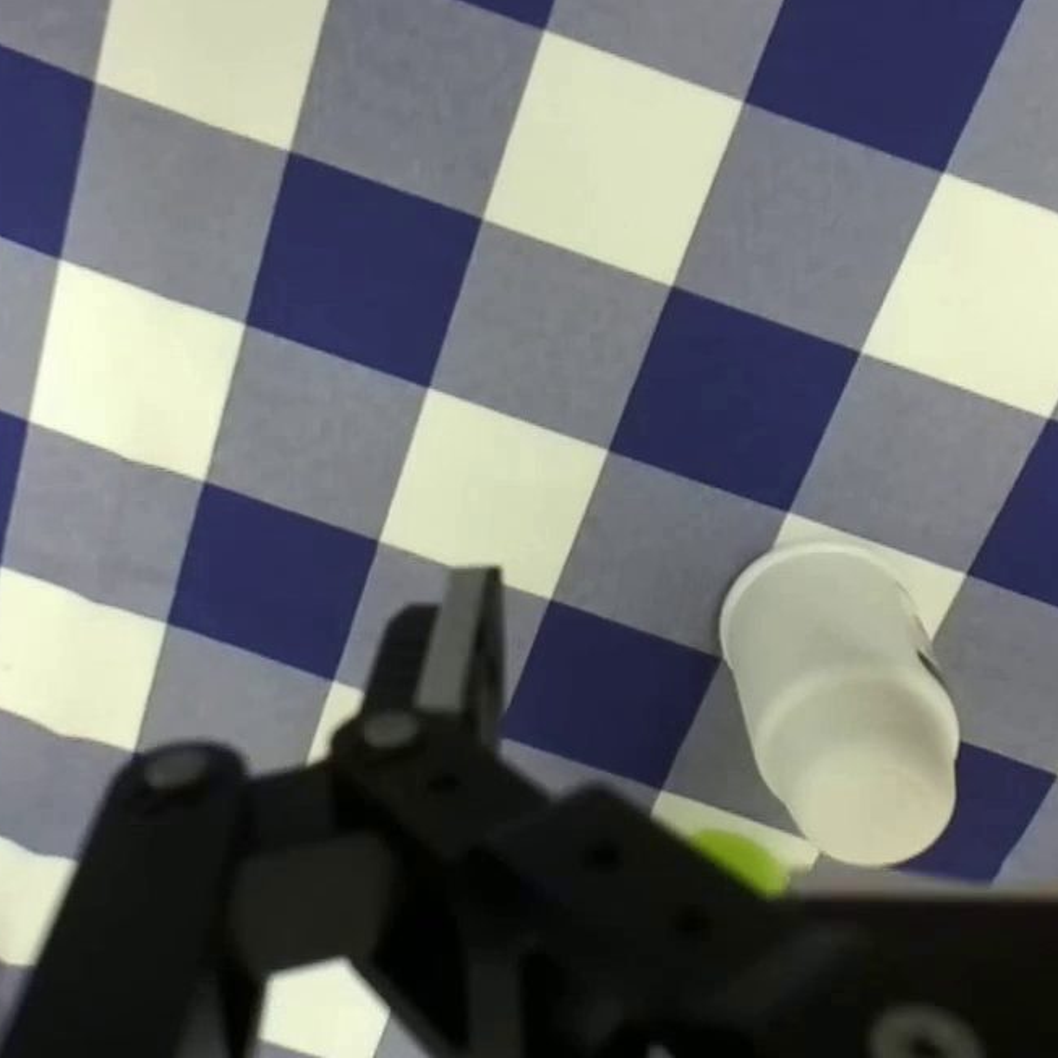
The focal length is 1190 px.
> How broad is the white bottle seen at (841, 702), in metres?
0.039 metres
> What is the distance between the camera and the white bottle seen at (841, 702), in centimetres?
22.5 centimetres
